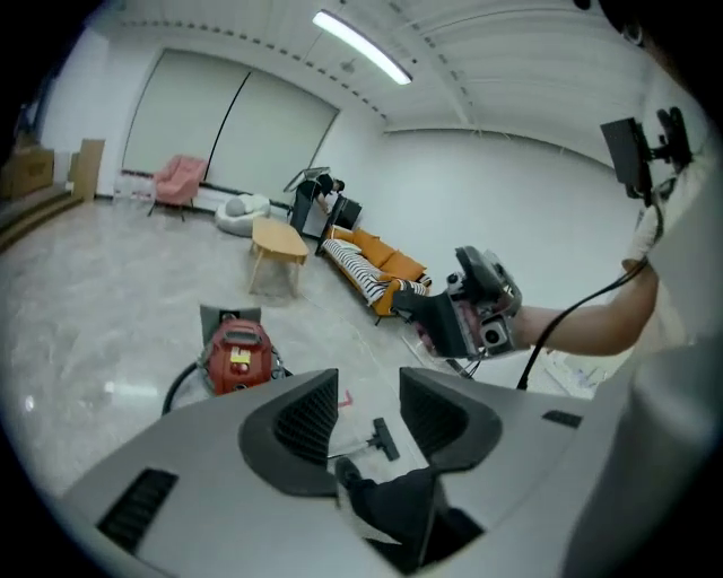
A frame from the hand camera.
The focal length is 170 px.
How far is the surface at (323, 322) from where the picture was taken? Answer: Approximately 146.5 centimeters.
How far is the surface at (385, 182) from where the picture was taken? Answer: Approximately 272.7 centimeters.
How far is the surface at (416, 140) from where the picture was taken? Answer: Approximately 227.5 centimeters.
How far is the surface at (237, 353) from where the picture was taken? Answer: Approximately 46.6 centimeters.
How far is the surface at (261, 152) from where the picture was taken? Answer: Approximately 219.8 centimeters.
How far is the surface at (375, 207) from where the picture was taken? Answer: Approximately 285.9 centimeters.
